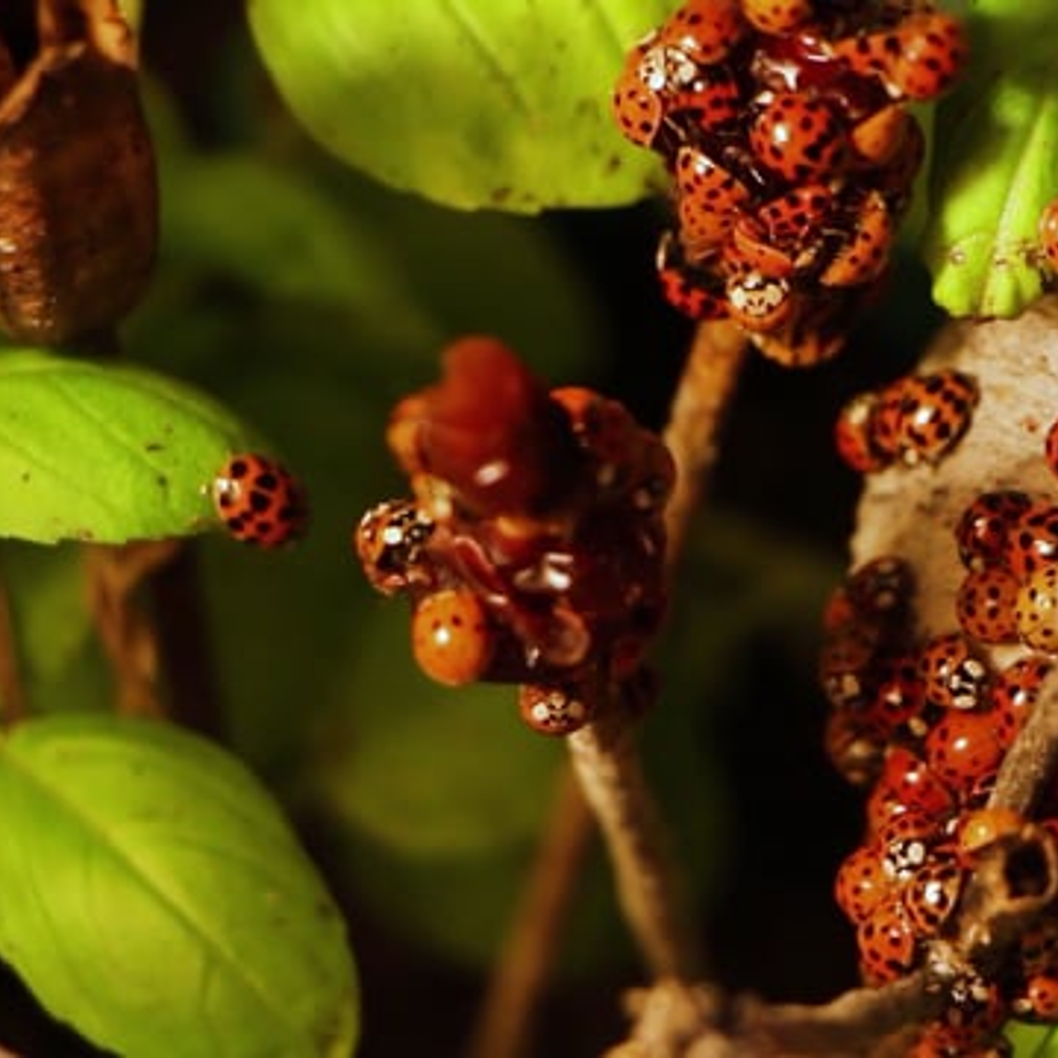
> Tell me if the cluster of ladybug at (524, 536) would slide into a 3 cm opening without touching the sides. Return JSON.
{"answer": true}
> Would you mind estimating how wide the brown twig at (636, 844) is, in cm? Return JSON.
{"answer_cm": 0.4}
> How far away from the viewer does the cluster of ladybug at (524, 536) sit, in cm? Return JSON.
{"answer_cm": 22.7}
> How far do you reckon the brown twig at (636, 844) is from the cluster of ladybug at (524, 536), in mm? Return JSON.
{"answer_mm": 55}
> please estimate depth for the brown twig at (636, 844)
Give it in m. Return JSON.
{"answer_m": 0.276}
